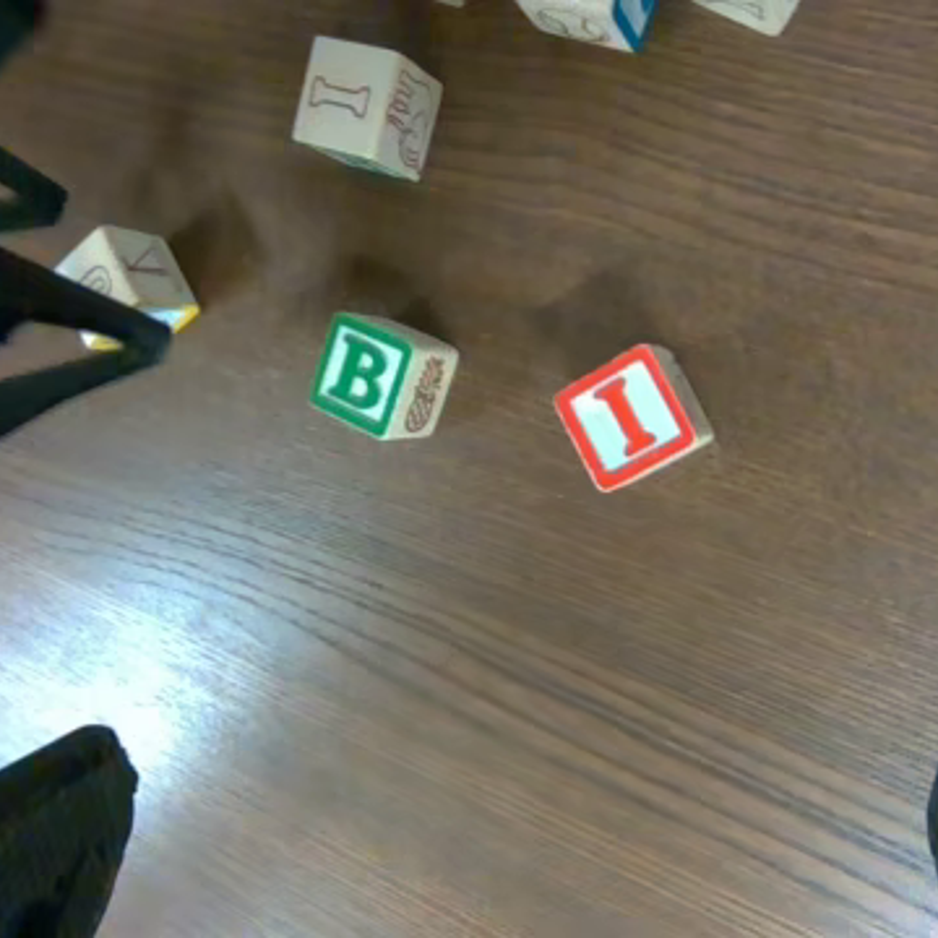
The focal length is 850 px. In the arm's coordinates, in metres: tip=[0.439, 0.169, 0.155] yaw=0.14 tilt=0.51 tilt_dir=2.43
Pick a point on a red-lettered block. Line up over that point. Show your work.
Red-lettered block: pixel (634, 420)
Spot straight below the gripper: (721, 559)
Error right in the picture: about -0.019 m
Error up in the picture: about 0.040 m
Picture right, in the arm's axes = (cos(yaw), sin(yaw)) = (cos(0.14), sin(0.14)) = (0.990, 0.140)
Picture up, in the arm's axes = (-sin(yaw), cos(yaw)) = (-0.140, 0.990)
Move = error right * picture right + error up * picture up = -0.019 * (0.990, 0.140) + 0.040 * (-0.140, 0.990) = (-0.024, 0.037) m
Target = tip + move = (0.439, 0.169) + (-0.024, 0.037) = (0.415, 0.206) m
Distance to move = sqrt((-0.024)^2 + 0.037^2) = 0.044 m
Lined up before moving (within 0.02 m)? 0.044 >= 0.02, so no
